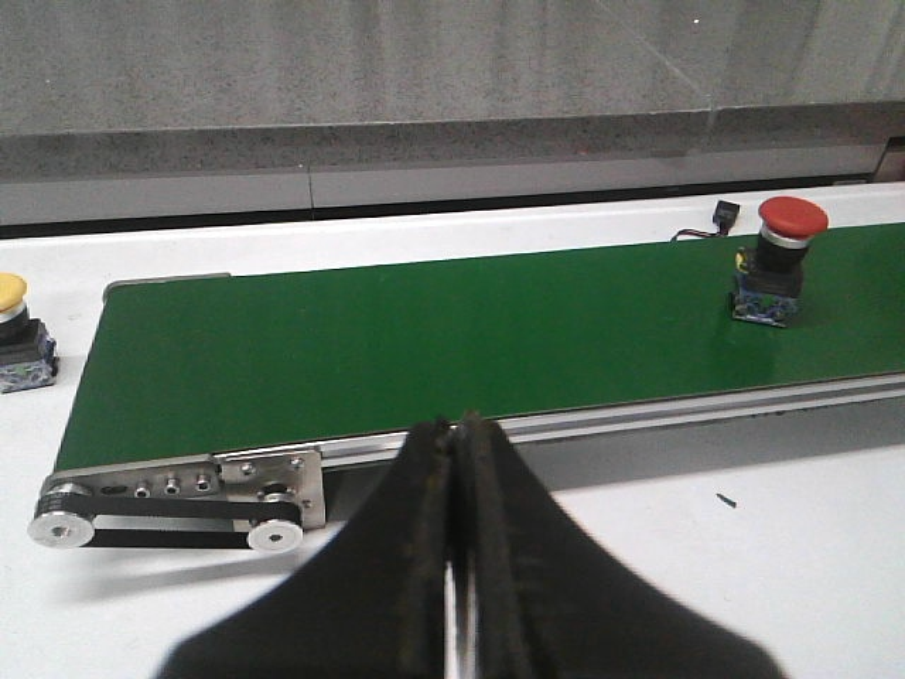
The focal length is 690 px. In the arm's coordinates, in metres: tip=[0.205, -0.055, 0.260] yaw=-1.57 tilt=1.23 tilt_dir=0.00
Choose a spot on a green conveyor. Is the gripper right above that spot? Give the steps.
Green conveyor: at (215, 364)
Where the gripper would land: below the image
Error right in the image: about -0.125 m
Error up in the image: about 0.221 m
Image right, in the arm's axes = (cos(yaw), sin(yaw)) = (cos(-1.57), sin(-1.57)) = (0.001, -1.000)
Image up, in the arm's axes = (-sin(yaw), cos(yaw)) = (1.000, 0.001)
Move = error right * image right + error up * image up = -0.125 * (0.001, -1.000) + 0.221 * (1.000, 0.001) = (0.221, 0.125) m
New position = tip + move = (0.205, -0.055) + (0.221, 0.125) = (0.426, 0.070) m
Distance to move = sqrt(0.221^2 + 0.125^2) = 0.254 m
Lined up (within 0.02 m)? 0.254 >= 0.02, so no
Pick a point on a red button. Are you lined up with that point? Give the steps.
Red button: at (793, 218)
Where the gripper would land: below the image
Error right in the image: about 0.213 m
Error up in the image: about 0.296 m
Image right, in the arm's axes = (cos(yaw), sin(yaw)) = (cos(-1.57), sin(-1.57)) = (0.001, -1.000)
Image up, in the arm's axes = (-sin(yaw), cos(yaw)) = (1.000, 0.001)
Move = error right * image right + error up * image up = 0.213 * (0.001, -1.000) + 0.296 * (1.000, 0.001) = (0.296, -0.213) m
New position = tip + move = (0.205, -0.055) + (0.296, -0.213) = (0.501, -0.268) m
Distance to move = sqrt(0.296^2 + (-0.213)^2) = 0.365 m
Lined up (within 0.02 m)? 0.365 >= 0.02, so no
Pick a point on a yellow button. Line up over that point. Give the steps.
Yellow button: at (14, 286)
Where the gripper would land: below the image
Error right in the image: about -0.266 m
Error up in the image: about 0.281 m
Image right, in the arm's axes = (cos(yaw), sin(yaw)) = (cos(-1.57), sin(-1.57)) = (0.001, -1.000)
Image up, in the arm's axes = (-sin(yaw), cos(yaw)) = (1.000, 0.001)
Move = error right * image right + error up * image up = -0.266 * (0.001, -1.000) + 0.281 * (1.000, 0.001) = (0.281, 0.266) m
New position = tip + move = (0.205, -0.055) + (0.281, 0.266) = (0.486, 0.211) m
Distance to move = sqrt(0.281^2 + 0.266^2) = 0.387 m
Lined up already (within 0.02 m)? 0.387 >= 0.02, so no
